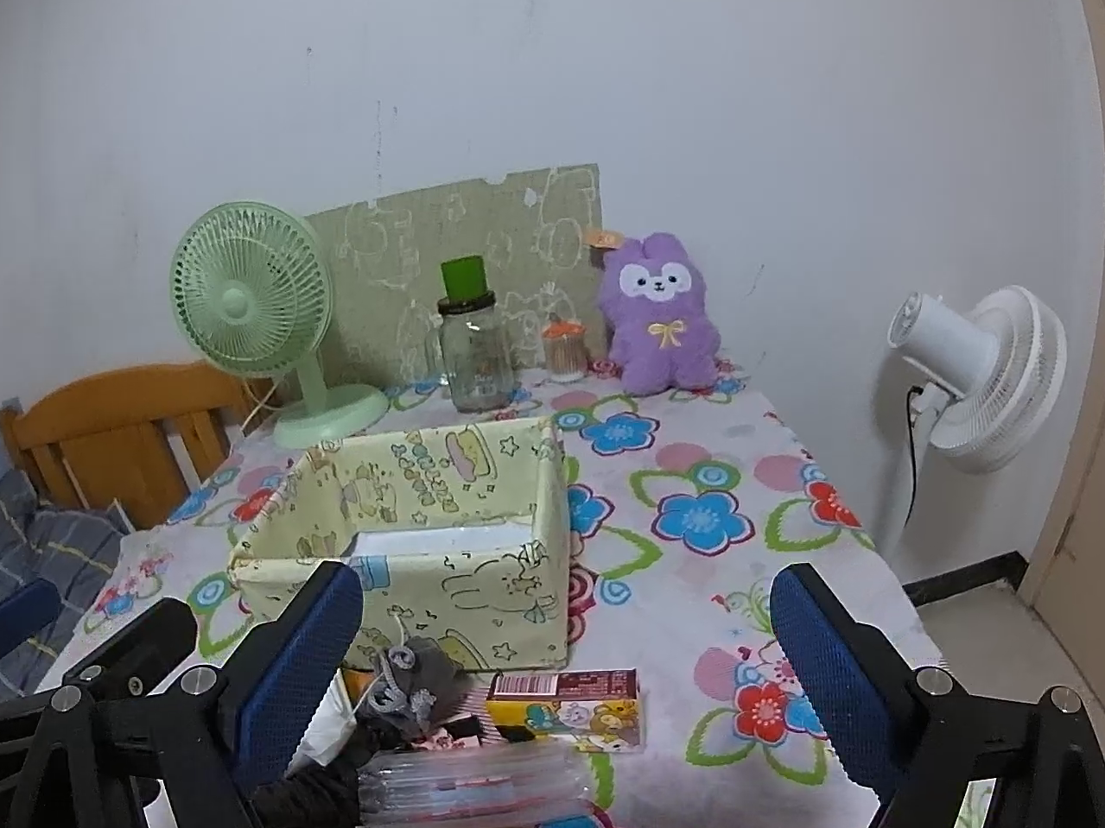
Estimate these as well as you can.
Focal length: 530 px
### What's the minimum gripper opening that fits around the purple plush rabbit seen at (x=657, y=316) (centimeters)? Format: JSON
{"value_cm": 12.8}

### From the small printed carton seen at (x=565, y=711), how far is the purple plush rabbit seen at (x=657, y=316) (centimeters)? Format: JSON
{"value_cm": 49.2}

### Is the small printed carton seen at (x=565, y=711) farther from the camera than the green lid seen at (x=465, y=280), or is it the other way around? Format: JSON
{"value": "green lid"}

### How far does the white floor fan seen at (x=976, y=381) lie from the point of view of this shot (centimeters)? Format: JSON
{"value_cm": 57.7}

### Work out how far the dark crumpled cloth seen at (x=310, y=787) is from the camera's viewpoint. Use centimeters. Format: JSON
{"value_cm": 19.0}

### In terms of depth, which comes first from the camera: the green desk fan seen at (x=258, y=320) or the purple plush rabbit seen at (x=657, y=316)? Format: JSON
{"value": "green desk fan"}

